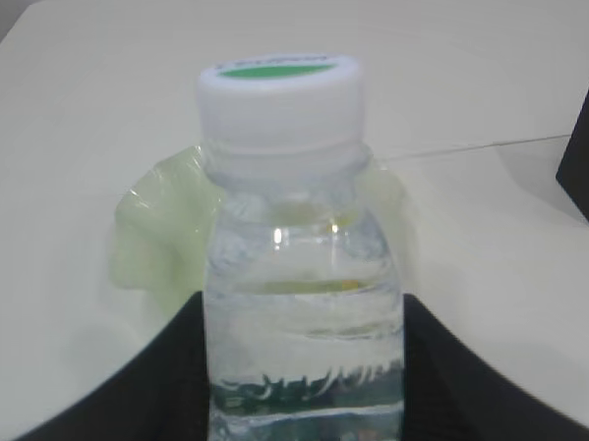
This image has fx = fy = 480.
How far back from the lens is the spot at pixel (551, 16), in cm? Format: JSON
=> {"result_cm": 72.7}
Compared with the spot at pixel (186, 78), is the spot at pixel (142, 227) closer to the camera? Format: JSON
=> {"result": true}
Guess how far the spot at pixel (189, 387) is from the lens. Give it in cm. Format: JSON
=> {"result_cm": 9.2}
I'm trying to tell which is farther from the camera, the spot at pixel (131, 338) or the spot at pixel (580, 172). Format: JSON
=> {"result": "spot at pixel (580, 172)"}
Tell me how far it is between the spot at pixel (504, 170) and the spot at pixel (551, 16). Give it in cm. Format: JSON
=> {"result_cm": 41.5}
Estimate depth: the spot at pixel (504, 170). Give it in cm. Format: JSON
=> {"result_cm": 46.5}
